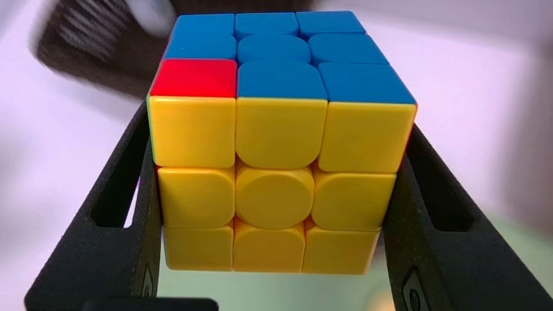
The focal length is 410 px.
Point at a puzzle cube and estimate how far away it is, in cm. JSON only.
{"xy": [280, 99], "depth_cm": 8.6}
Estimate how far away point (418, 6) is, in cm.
39.5
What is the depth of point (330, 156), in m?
0.09
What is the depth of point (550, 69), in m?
0.36
